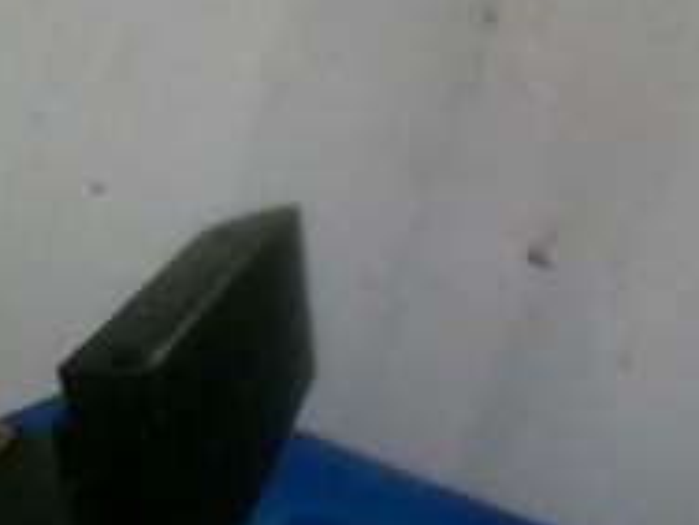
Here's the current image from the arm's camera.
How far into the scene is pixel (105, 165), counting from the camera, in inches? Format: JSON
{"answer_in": 11.7}

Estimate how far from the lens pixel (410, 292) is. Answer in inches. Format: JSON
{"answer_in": 10.5}

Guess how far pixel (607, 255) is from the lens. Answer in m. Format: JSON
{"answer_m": 0.241}

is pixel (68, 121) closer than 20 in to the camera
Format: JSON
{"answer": true}

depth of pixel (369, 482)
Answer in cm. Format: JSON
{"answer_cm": 26.4}

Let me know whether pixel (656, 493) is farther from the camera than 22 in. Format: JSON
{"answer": false}

